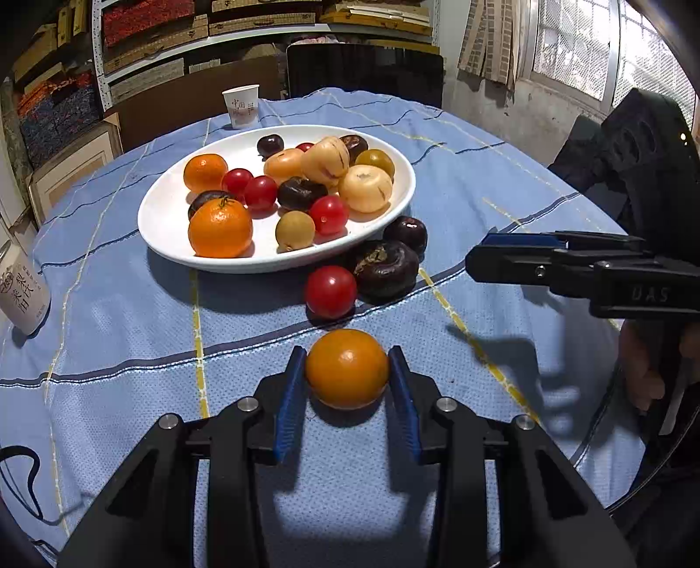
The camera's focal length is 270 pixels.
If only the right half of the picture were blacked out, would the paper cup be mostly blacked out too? no
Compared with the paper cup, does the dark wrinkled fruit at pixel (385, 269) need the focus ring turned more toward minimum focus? yes
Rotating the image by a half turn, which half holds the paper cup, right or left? right
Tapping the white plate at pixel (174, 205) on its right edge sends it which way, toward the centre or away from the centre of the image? away from the centre
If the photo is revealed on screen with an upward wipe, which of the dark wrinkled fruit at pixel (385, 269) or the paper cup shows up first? the dark wrinkled fruit
